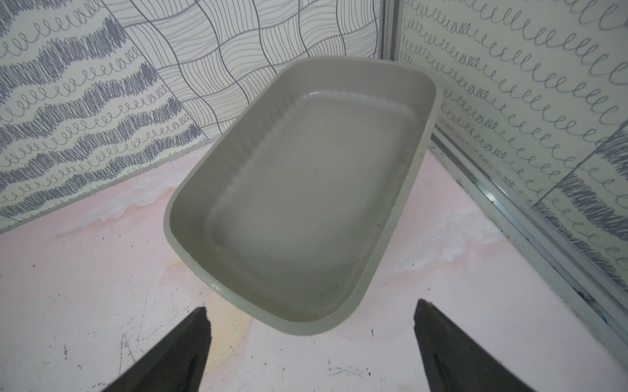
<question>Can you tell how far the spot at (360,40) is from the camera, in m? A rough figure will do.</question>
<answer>0.42 m</answer>
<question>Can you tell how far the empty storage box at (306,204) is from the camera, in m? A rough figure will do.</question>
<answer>0.30 m</answer>
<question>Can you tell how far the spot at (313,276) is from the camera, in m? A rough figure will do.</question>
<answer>0.25 m</answer>
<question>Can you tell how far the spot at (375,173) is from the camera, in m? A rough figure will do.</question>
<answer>0.31 m</answer>
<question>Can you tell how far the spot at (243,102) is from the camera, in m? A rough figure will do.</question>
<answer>0.43 m</answer>
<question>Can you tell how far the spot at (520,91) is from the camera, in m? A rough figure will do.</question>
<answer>0.24 m</answer>
